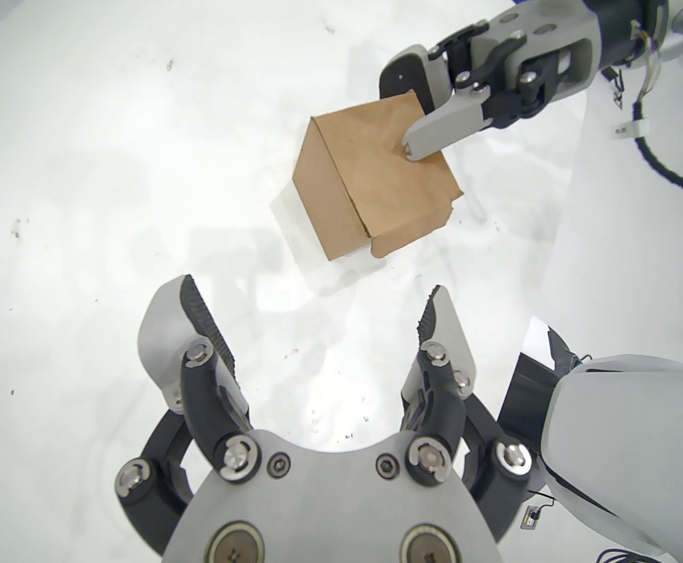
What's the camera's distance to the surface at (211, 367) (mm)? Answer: About 74 millimeters.
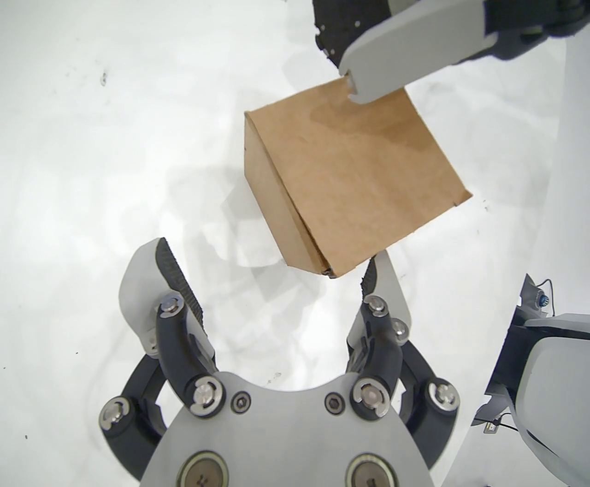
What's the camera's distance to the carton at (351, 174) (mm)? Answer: About 101 millimeters.
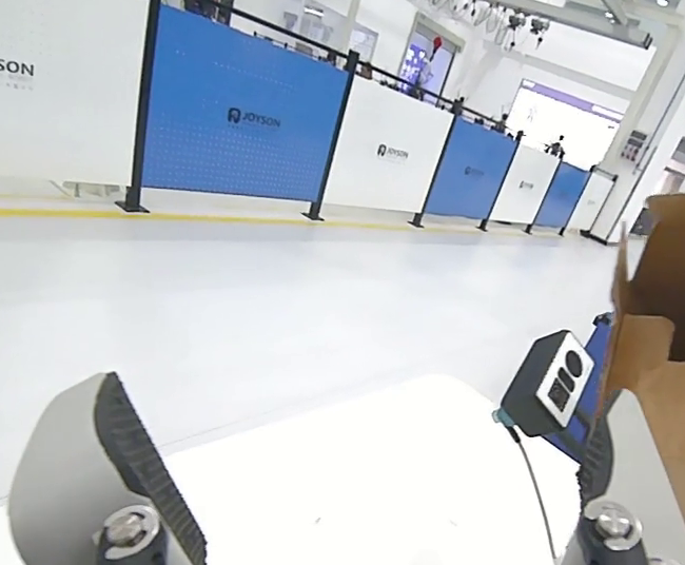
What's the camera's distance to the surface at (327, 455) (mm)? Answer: About 582 millimeters.
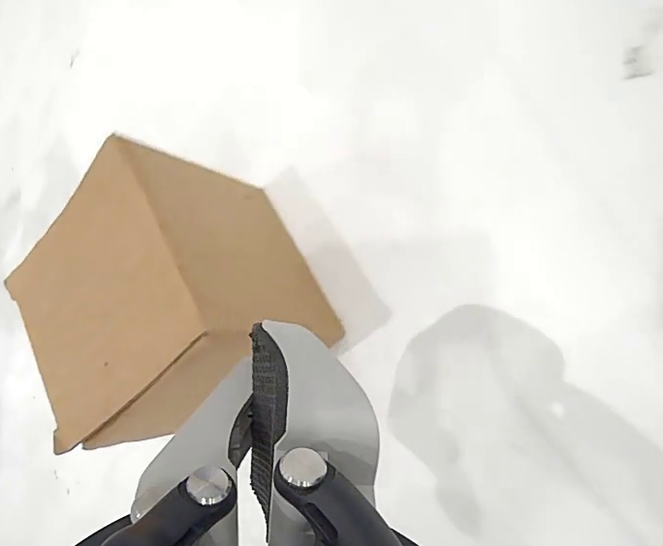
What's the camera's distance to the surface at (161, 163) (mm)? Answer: About 158 millimeters.
